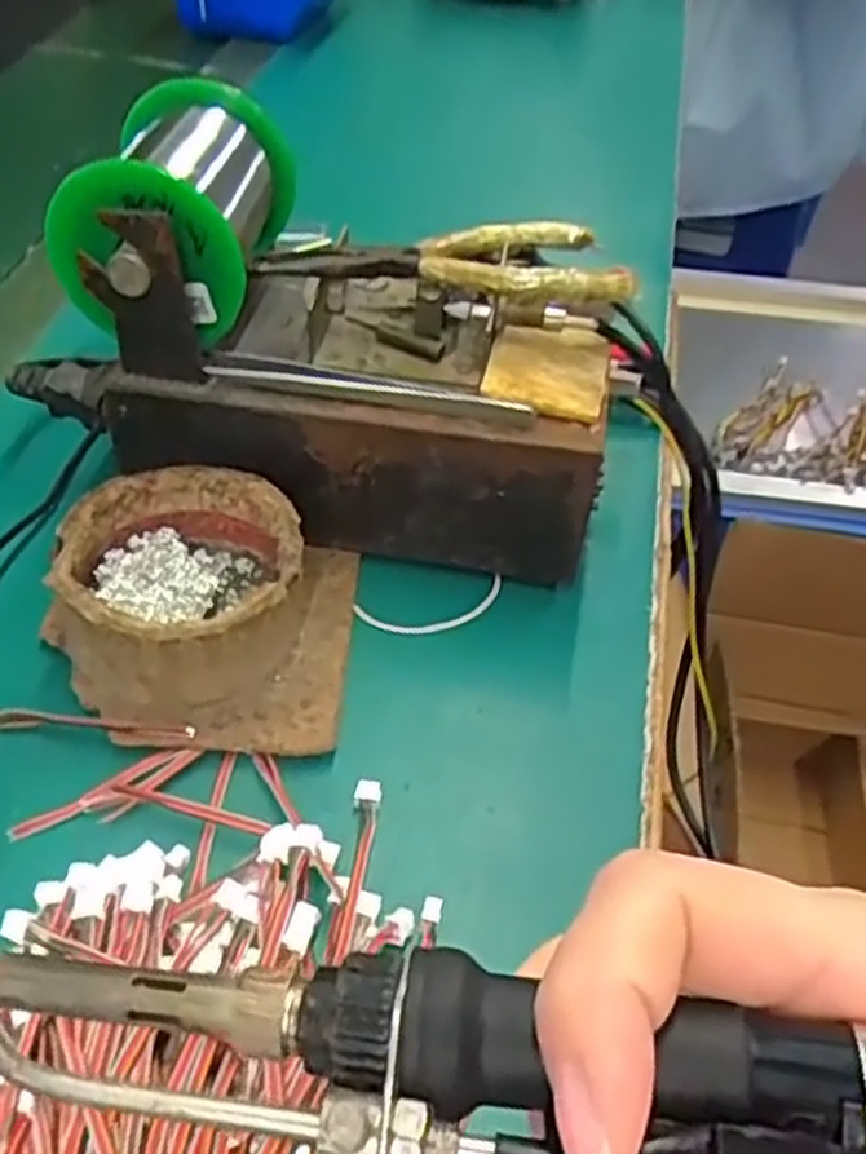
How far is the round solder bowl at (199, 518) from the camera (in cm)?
35.0
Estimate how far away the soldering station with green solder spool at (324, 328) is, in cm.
38.0
